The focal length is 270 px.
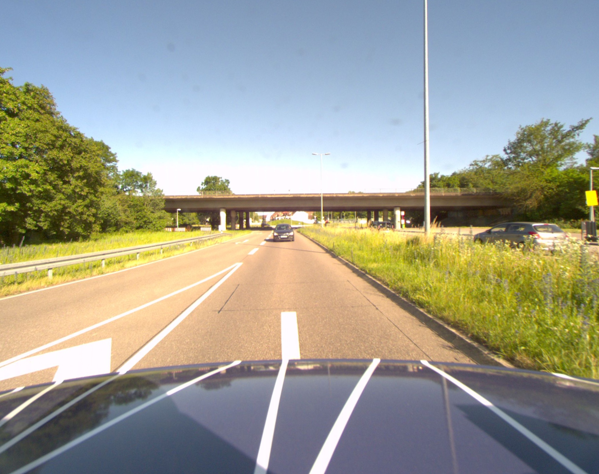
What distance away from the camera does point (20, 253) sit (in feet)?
41.9

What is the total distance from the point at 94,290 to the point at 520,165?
5501 cm

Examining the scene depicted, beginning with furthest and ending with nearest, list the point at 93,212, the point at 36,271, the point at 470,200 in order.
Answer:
the point at 470,200, the point at 93,212, the point at 36,271

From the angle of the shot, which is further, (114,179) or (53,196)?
(114,179)

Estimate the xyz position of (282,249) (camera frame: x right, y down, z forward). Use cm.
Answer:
(-114, 73, 1662)

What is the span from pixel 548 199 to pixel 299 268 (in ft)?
170

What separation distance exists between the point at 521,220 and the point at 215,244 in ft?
162

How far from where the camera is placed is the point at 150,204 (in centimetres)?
4555

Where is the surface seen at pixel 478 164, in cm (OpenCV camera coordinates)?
(5250, -2167, 8188)

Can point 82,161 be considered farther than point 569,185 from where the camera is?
No

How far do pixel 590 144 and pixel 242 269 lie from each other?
5677 cm

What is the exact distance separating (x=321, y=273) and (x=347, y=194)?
42107 millimetres

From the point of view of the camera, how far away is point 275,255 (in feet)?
44.7

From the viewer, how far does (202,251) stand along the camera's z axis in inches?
655

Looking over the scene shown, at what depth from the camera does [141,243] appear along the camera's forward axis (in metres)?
20.4

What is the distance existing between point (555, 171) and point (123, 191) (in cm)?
6466

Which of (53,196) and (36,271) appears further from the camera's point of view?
(53,196)

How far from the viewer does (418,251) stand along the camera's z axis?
8.37m

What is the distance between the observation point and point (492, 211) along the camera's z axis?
2414 inches

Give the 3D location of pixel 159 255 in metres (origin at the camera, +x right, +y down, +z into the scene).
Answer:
(-7.20, 0.94, 13.44)

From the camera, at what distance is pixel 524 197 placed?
45.2 m

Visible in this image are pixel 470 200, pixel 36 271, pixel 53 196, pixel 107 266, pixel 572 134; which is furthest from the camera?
pixel 470 200

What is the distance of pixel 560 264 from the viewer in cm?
509
